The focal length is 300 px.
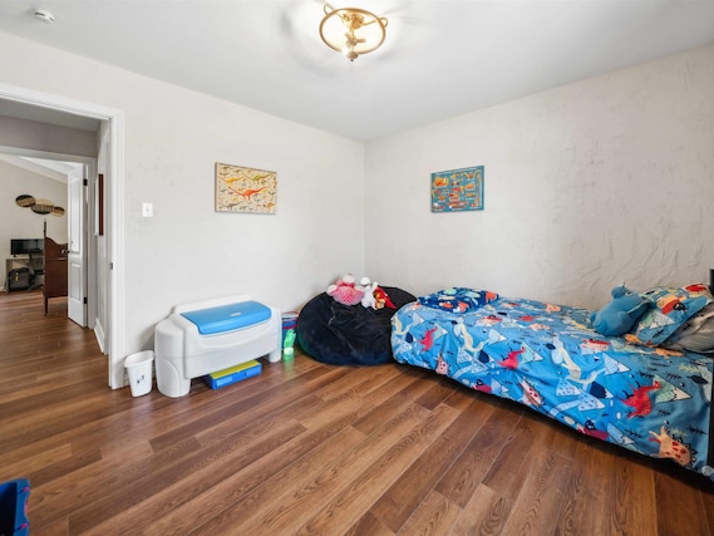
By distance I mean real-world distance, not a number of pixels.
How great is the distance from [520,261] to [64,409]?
3.49m

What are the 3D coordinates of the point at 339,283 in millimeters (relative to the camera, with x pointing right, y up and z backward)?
(-180, -164, -3279)

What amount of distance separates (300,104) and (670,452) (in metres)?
3.32

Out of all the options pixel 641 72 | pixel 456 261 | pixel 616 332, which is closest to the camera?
pixel 616 332

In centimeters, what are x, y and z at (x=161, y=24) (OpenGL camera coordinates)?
(-110, 137, -175)

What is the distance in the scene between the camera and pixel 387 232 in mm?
3686

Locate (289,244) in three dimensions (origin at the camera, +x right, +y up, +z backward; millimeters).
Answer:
(-702, 249, -3207)

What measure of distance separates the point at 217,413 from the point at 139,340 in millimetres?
956

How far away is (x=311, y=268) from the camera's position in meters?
3.43

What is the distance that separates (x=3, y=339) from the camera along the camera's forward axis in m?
3.22

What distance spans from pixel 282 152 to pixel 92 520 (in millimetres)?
2857

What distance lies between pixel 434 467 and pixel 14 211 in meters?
8.87

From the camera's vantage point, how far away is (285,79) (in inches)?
91.0

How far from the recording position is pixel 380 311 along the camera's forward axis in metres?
2.90

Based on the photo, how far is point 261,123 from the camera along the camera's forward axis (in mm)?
2906

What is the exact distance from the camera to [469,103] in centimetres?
268

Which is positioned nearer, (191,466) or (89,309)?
(191,466)

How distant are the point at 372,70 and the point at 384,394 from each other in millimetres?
2303

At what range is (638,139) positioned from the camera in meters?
2.05

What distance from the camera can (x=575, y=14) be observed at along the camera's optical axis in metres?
1.58

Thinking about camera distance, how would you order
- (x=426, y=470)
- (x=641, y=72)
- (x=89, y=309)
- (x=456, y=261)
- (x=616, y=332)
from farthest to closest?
(x=89, y=309)
(x=456, y=261)
(x=641, y=72)
(x=616, y=332)
(x=426, y=470)

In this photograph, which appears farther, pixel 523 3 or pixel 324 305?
pixel 324 305

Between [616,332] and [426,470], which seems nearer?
[426,470]
